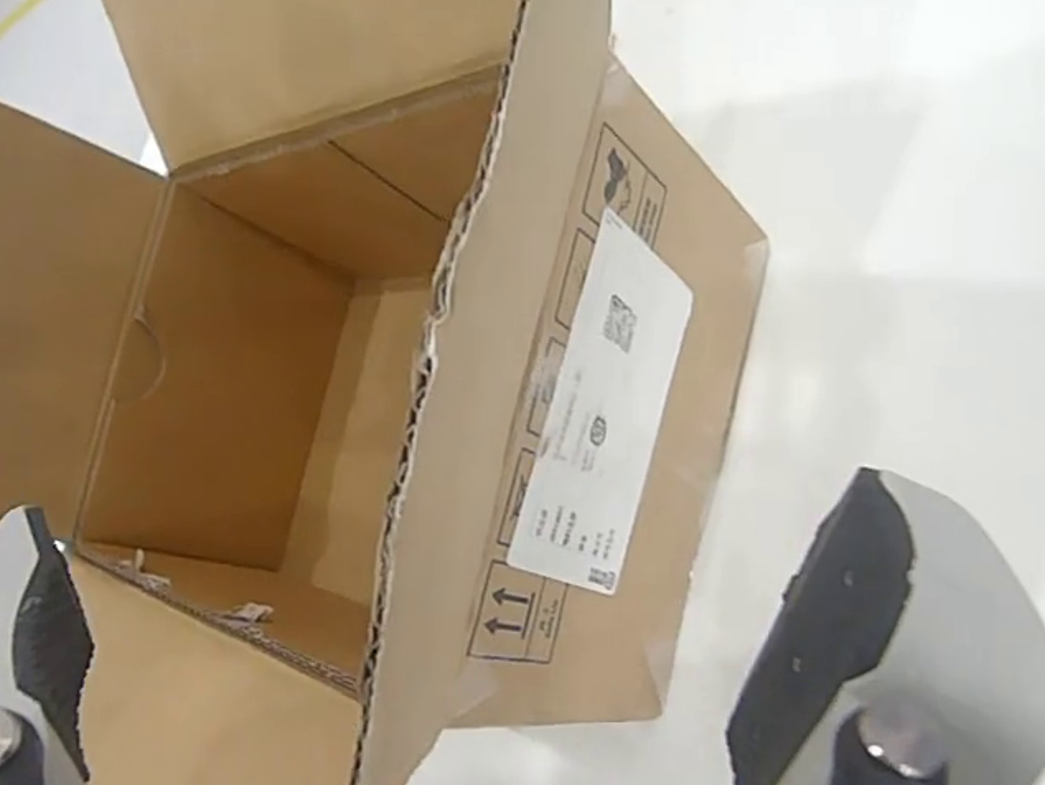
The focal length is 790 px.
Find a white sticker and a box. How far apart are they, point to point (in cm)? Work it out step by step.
White sticker: at (633, 309), depth: about 28.2 cm
Box: at (281, 381), depth: about 53.7 cm
Gap in the image plane: about 17.8 cm
Depth gap = 53.7 - 28.2 = 25.5 cm
Straight-line distance = sqrt(gap in the image plane^2 + depth gap^2) = sqrt(17.8^2 + 25.5^2) = 31.1 cm
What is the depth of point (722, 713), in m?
0.34
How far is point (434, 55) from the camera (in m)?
0.30
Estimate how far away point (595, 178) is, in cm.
25.3
